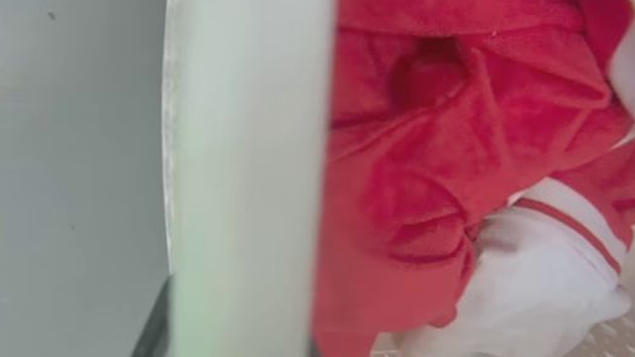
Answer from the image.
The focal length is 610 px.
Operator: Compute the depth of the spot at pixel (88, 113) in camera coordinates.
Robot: 20.1 cm
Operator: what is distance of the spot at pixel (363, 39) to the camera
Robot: 18.8 cm
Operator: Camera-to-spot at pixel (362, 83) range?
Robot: 18.6 cm
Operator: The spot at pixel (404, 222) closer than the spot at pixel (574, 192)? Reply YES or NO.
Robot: YES
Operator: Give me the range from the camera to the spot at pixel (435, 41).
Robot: 19.0 cm
